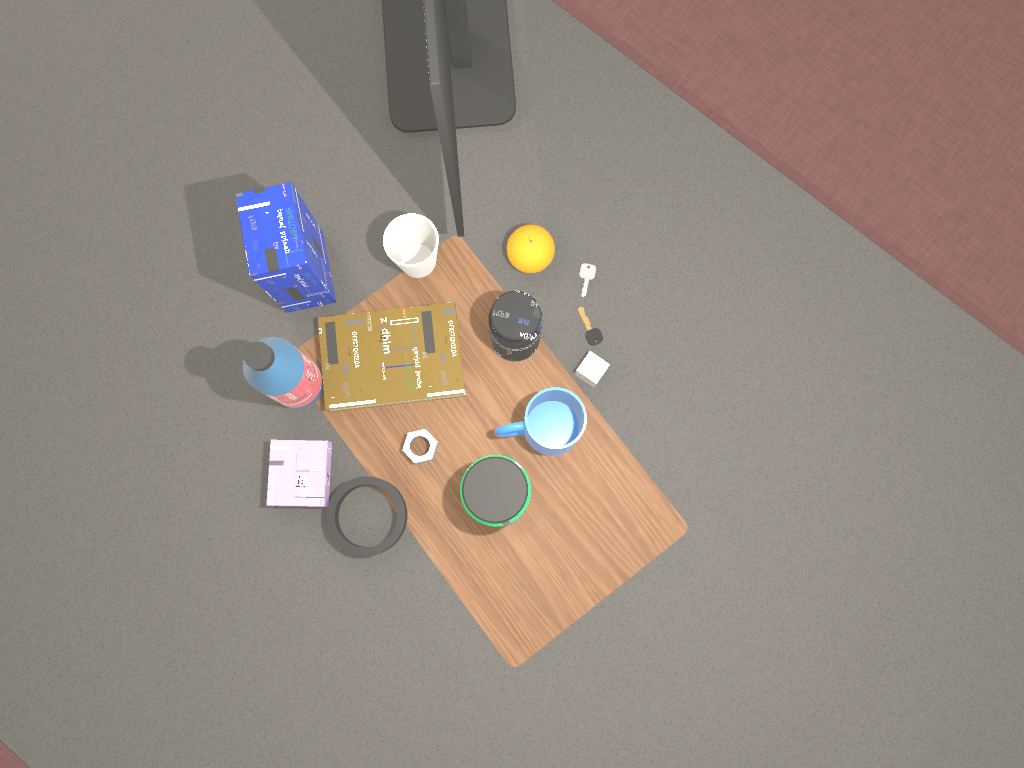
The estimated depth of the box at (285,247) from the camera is 38.2 inches.
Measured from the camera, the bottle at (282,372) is 38.1 inches away.
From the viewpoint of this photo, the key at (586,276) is 44.7 inches away.
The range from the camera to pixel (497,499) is 38.8 inches.
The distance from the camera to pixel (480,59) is 46.4 inches.
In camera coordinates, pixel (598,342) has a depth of 44.2 inches.
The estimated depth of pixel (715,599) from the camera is 42.2 inches.
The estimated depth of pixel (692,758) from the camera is 41.0 inches.
